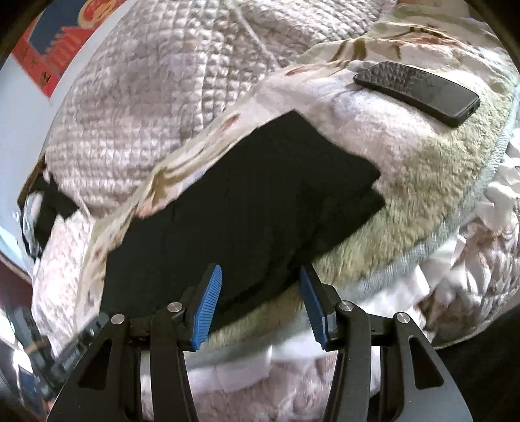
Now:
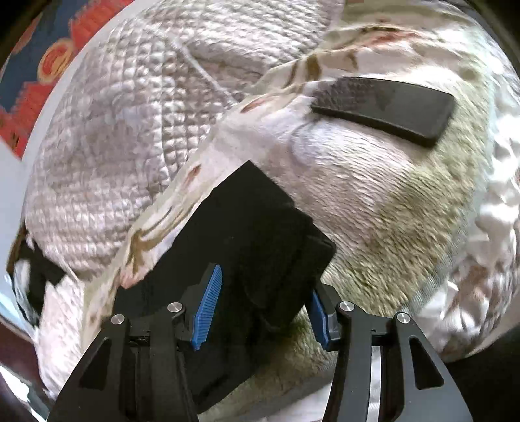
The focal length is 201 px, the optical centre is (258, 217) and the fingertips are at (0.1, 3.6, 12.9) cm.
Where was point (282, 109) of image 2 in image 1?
[327, 77]
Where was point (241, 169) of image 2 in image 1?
[284, 116]
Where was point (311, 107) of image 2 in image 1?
[354, 80]
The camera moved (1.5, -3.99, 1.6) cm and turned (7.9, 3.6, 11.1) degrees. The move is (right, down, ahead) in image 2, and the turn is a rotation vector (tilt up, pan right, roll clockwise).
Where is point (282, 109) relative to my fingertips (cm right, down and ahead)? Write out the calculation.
Match in image 1: (327, 77)
Lens distortion: too large to triangulate
Depth ≈ 26.1 cm
Right of the camera ≈ 3.5 cm
Down from the camera ≈ -15.9 cm
From the fingertips = (right, down, depth) - fingertips = (3.5, -15.9, 26.1) - (0.1, 3.6, 12.9) = (3.4, -19.5, 13.2) cm
Is that point where the fingertips would close? no
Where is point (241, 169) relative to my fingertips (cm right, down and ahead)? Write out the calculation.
Match in image 1: (284, 116)
Lens distortion: too large to triangulate
Depth ≈ 20.5 cm
Right of the camera = (x - centre x) * depth / focal length = (241 - 258) * 20.5 / 201 = -1.7 cm
Down from the camera = (y - centre y) * depth / focal length = (169 - 217) * 20.5 / 201 = -4.9 cm
From the fingertips = (right, down, depth) - fingertips = (-1.7, -4.9, 20.5) - (0.1, 3.6, 12.9) = (-1.8, -8.5, 7.6) cm
Is that point where the fingertips would close? no
